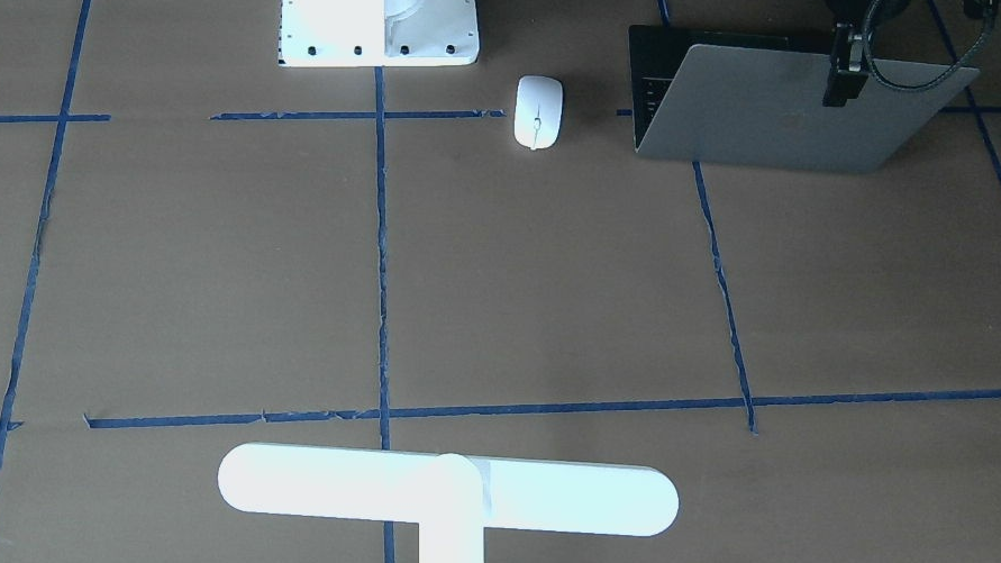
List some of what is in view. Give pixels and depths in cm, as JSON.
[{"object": "white computer mouse", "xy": [537, 124], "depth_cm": 97.2}]
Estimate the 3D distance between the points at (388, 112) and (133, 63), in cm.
34.1
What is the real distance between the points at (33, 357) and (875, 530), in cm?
91.5
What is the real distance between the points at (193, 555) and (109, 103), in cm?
57.9
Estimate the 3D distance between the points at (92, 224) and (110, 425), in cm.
25.5
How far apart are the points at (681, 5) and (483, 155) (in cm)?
39.4
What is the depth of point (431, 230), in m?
0.928
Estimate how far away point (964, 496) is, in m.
0.825
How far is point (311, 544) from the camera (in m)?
0.778
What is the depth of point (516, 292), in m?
0.903
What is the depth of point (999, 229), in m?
0.968
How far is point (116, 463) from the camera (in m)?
0.804
